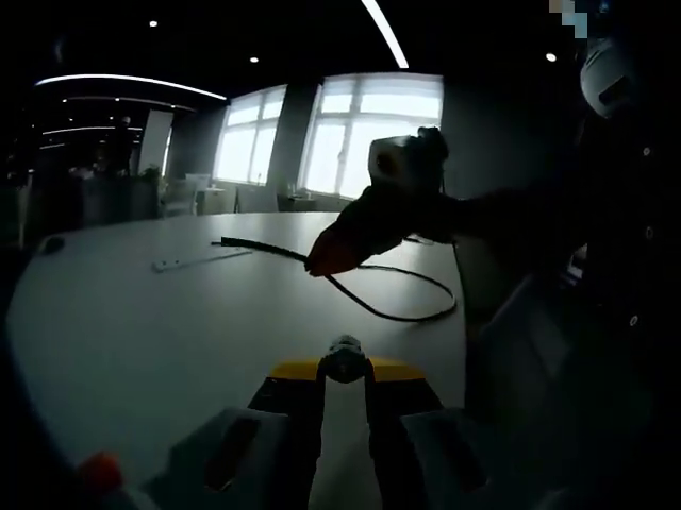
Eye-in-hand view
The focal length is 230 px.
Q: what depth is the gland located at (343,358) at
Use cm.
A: 10.8
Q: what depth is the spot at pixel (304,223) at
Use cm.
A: 124.7
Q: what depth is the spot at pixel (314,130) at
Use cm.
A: 299.0
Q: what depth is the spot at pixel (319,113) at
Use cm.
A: 290.1
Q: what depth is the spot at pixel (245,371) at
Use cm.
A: 21.4
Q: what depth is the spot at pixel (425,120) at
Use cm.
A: 221.7
